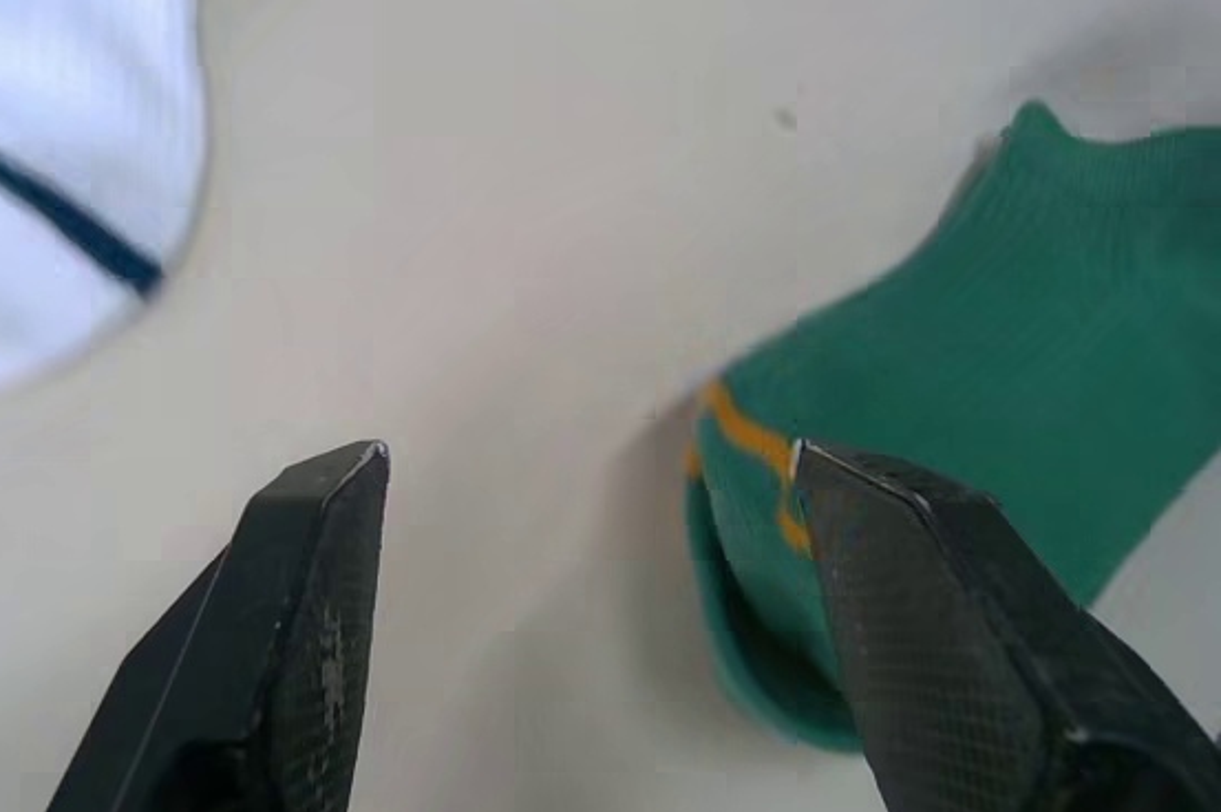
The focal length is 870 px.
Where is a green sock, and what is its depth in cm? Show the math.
Position in the image: (1032, 360)
Opposite edges: (866, 289), (1114, 570)
Span in the image = √((1114 − 866)² + (570 − 289)²) = 375 px
True span ≈ 7.6 cm
Distance = focal length × true span ÷ span in the image = 870 × 7.6 ÷ 375 = 17.6 cm
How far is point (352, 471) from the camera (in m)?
0.083
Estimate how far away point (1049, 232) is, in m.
0.217
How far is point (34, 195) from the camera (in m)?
0.192
